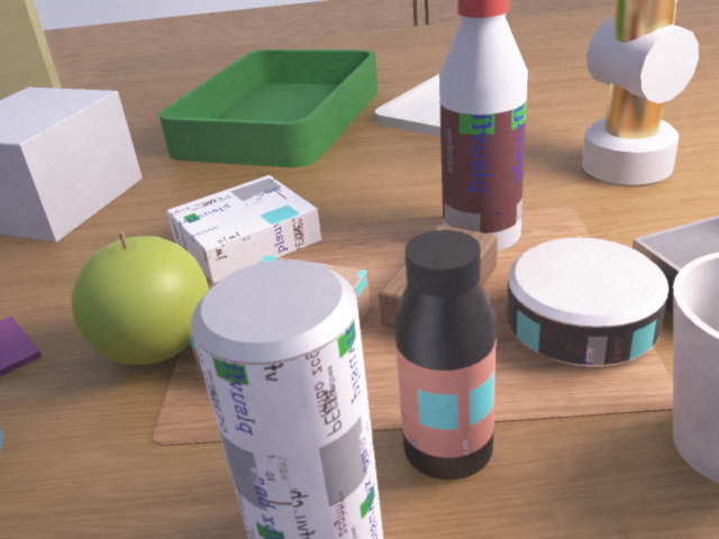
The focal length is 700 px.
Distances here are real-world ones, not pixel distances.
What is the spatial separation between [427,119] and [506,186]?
0.829 ft

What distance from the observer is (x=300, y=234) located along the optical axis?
0.501 m

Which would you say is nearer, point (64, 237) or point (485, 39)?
point (485, 39)

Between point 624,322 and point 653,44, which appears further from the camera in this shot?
point 653,44

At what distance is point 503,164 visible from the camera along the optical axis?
0.448 metres

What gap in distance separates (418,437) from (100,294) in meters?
0.183

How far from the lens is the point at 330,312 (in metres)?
0.213

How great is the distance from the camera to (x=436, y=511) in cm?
30.9

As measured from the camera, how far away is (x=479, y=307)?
282mm

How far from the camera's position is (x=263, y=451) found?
0.224m

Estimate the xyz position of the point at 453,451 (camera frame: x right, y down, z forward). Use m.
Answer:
(0.042, 0.081, 0.312)

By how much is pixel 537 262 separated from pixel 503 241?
0.258 ft

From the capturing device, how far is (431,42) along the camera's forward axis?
3.042 ft

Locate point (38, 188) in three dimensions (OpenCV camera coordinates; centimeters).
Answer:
(-24.1, -6.1, 52.7)

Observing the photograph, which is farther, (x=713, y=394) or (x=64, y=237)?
(x=64, y=237)

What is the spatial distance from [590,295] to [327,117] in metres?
0.351

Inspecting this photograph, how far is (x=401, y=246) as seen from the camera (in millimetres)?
498
